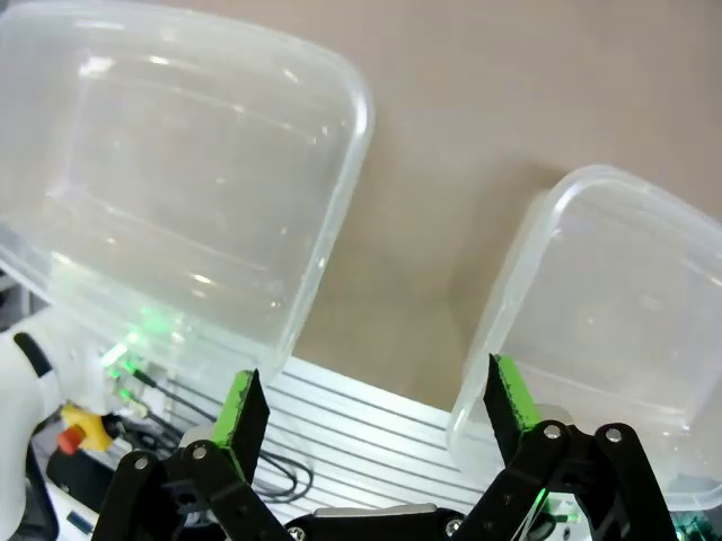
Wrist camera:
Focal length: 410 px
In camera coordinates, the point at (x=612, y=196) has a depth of 268 mm.
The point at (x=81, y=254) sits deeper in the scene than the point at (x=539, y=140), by 73 mm.
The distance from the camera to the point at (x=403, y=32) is 254 mm.
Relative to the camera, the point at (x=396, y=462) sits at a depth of 531 mm.
